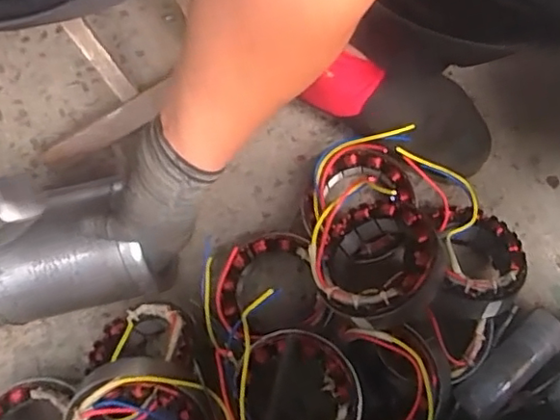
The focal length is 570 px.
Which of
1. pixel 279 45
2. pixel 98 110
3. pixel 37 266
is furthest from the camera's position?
pixel 98 110

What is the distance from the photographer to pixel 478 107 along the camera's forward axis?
1.983 ft

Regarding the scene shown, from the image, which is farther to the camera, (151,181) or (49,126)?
(49,126)

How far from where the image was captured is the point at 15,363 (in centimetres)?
63.7

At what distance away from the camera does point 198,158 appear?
0.44 metres

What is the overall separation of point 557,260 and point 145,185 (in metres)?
0.42

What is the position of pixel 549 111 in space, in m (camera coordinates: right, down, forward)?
(0.293, -0.108, 0.589)

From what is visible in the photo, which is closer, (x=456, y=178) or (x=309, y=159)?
(x=456, y=178)

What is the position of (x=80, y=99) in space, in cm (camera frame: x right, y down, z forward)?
(-21.8, -12.2, 68.7)

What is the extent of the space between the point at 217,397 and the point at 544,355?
0.31 m

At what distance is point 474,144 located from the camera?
589 mm

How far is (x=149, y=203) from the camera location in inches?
18.43

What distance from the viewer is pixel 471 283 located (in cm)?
48.9

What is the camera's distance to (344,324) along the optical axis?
51.1 centimetres

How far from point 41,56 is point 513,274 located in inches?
22.53

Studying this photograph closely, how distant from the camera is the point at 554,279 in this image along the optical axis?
1.866 ft

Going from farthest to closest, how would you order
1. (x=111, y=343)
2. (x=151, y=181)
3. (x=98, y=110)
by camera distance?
1. (x=98, y=110)
2. (x=111, y=343)
3. (x=151, y=181)

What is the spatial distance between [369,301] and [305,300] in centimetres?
14.5

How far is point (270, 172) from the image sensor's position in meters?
0.64

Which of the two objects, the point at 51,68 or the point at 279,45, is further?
the point at 51,68

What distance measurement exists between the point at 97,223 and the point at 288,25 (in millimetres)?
283

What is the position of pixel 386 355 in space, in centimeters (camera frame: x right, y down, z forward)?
(10.1, 13.9, 53.3)

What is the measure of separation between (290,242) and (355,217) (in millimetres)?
79
